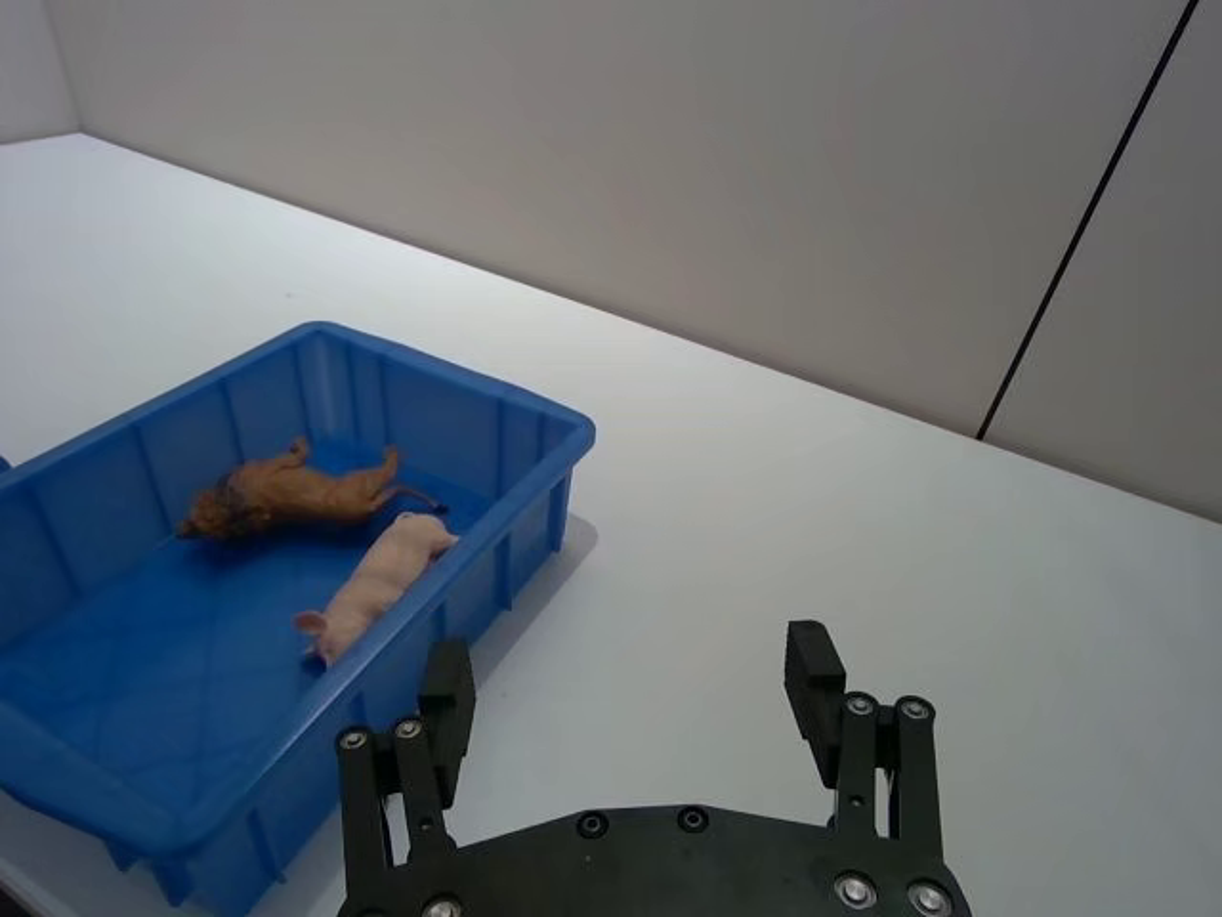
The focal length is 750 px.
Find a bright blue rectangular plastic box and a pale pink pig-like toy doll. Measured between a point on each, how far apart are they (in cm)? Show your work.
Bright blue rectangular plastic box: pixel (167, 725), depth ≈ 29.1 cm
Pale pink pig-like toy doll: pixel (413, 539), depth ≈ 34.7 cm
Gap across the image ≈ 10.6 cm
Depth gap = 34.7 - 29.1 = 5.6 cm
Straight-line distance = √(gap across the image² + depth gap²) = √(10.6² + 5.6²) = 12.0 cm
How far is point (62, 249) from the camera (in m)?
0.599
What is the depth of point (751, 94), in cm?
49.5
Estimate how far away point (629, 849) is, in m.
0.110
